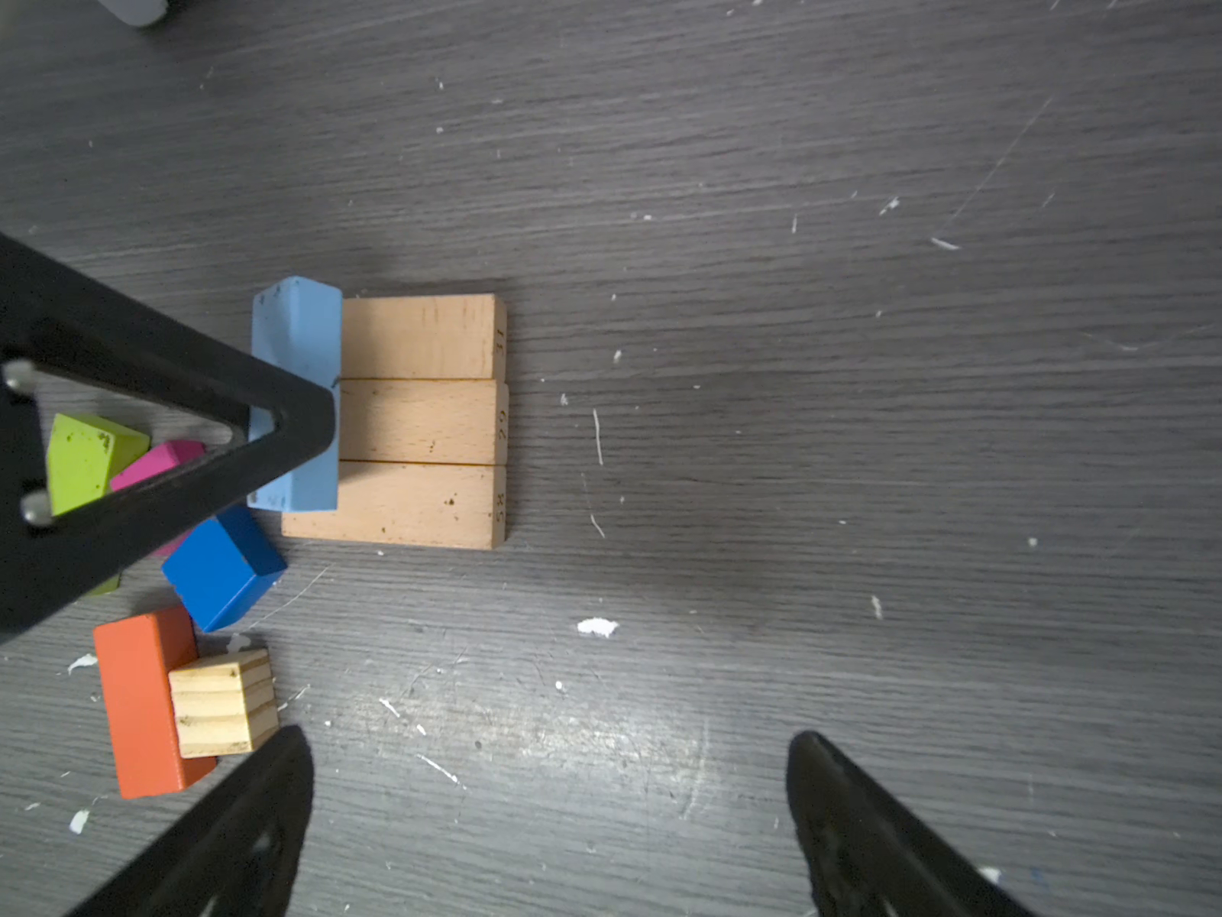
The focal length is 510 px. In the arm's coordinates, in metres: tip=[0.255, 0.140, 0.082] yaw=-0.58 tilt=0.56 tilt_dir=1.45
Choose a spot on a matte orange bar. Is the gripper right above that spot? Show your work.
Matte orange bar: at (145, 703)
Spot straight below the gripper: (608, 636)
Gap right in the picture ~ -0.162 m
Gap up in the picture ~ -0.028 m
Picture right, in the arm's axes = (cos(yaw), sin(yaw)) = (cos(-0.58), sin(-0.58)) = (0.836, -0.548)
Picture up, in the arm's axes = (-sin(yaw), cos(yaw)) = (0.548, 0.836)
Move = gap right * picture right + gap up * picture up = -0.162 * (0.836, -0.548) + (-0.028) * (0.548, 0.836) = (-0.151, 0.065) m
Goal = tip + move = (0.255, 0.140) + (-0.151, 0.065) = (0.104, 0.205) m
Distance to move = sqrt((-0.151)**2 + 0.065**2) = 0.164 m
Lined up (within 0.02 m)? 0.164 >= 0.02, so no
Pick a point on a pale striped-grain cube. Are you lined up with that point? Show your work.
Pale striped-grain cube: at (221, 703)
Spot straight below the gripper: (608, 636)
Gap right in the picture ~ -0.133 m
Gap up in the picture ~ -0.026 m
Picture right, in the arm's axes = (cos(yaw), sin(yaw)) = (cos(-0.58), sin(-0.58)) = (0.836, -0.548)
Picture up, in the arm's axes = (-sin(yaw), cos(yaw)) = (0.548, 0.836)
Move = gap right * picture right + gap up * picture up = -0.133 * (0.836, -0.548) + (-0.026) * (0.548, 0.836) = (-0.125, 0.051) m
Goal = tip + move = (0.255, 0.140) + (-0.125, 0.051) = (0.130, 0.191) m
Distance to move = sqrt((-0.125)**2 + 0.051**2) = 0.135 m
Lined up (within 0.02 m)? 0.135 >= 0.02, so no
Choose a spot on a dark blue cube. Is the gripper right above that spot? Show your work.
Dark blue cube: at (221, 568)
Spot straight below the gripper: (608, 636)
Gap right in the picture ~ -0.130 m
Gap up in the picture ~ 0.019 m
Picture right, in the arm's axes = (cos(yaw), sin(yaw)) = (cos(-0.58), sin(-0.58)) = (0.836, -0.548)
Picture up, in the arm's axes = (-sin(yaw), cos(yaw)) = (0.548, 0.836)
Move = gap right * picture right + gap up * picture up = -0.130 * (0.836, -0.548) + 0.019 * (0.548, 0.836) = (-0.098, 0.087) m
Goal = tip + move = (0.255, 0.140) + (-0.098, 0.087) = (0.157, 0.227) m
Distance to move = sqrt((-0.098)**2 + 0.087**2) = 0.131 m
Lined up (within 0.02 m)? 0.131 >= 0.02, so no
